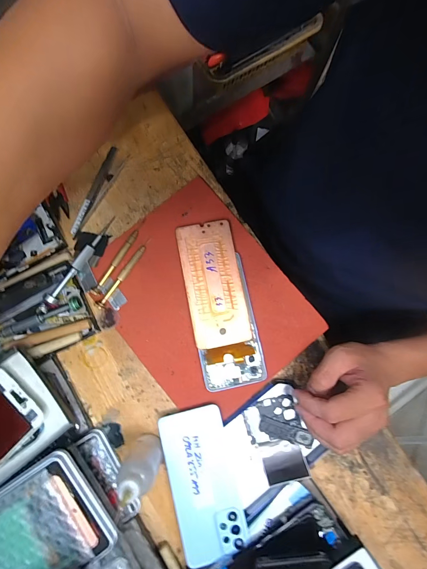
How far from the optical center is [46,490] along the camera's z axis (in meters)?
0.260

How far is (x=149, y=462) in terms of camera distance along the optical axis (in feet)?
0.973

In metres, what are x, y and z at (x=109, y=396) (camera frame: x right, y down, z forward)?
(-0.124, 0.134, 0.353)

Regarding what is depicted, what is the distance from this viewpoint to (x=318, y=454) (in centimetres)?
34.3

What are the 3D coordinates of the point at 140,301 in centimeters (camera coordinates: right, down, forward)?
(-9.0, 2.1, 36.2)

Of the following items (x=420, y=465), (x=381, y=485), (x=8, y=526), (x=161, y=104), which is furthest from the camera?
(x=420, y=465)

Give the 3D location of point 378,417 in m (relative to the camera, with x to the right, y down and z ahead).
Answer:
(0.156, 0.127, 0.280)

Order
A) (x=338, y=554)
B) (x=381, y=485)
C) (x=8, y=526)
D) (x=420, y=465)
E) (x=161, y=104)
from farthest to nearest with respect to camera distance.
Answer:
(x=420, y=465)
(x=161, y=104)
(x=381, y=485)
(x=338, y=554)
(x=8, y=526)

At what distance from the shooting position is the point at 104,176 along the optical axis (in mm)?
386

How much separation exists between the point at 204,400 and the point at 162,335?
0.092 meters

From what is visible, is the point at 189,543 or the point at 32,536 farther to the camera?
the point at 189,543

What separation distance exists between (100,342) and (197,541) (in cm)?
24.3

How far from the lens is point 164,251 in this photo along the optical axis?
0.369 metres

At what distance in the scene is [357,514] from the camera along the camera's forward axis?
337 millimetres

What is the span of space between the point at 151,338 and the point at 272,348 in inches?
5.82

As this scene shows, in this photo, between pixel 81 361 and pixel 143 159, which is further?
pixel 143 159

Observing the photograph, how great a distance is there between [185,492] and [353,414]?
0.200 metres

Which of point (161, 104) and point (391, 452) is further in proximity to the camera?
point (161, 104)

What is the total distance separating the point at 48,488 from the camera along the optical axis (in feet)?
0.855

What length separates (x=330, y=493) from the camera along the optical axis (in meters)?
0.342

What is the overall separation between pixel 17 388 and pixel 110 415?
0.105m

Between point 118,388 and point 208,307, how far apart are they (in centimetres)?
14.5

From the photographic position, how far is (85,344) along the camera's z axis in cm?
35.5
